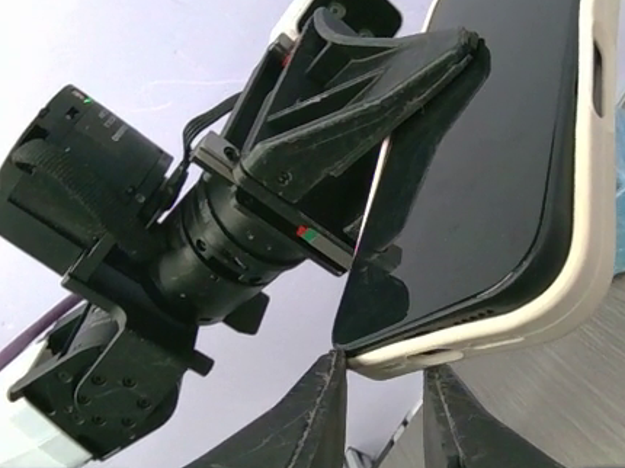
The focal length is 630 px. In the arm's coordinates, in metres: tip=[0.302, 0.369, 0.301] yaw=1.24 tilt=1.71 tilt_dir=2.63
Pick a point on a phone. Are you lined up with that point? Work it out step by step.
Phone: pixel (484, 256)
Going straight down, the gripper lands at: (382, 373)
Offset right in the image ≈ 0.044 m
Offset up in the image ≈ -0.011 m, ignoring height (the point only appears above the landing spot because of the viewpoint)
Image right, in the arm's axes = (cos(yaw), sin(yaw)) = (cos(1.24), sin(1.24)) = (0.325, 0.946)
Image up, in the arm's axes = (-sin(yaw), cos(yaw)) = (-0.946, 0.325)
Move = offset right × image right + offset up × image up = 0.044 × (0.325, 0.946) + (-0.011) × (-0.946, 0.325) = (0.025, 0.038) m
New position = tip + move = (0.302, 0.369) + (0.025, 0.038) = (0.327, 0.407) m
Distance to move = √(0.025² + 0.038²) = 0.045 m
Lined up (within 0.02 m)? 0.045 ≥ 0.02, so no
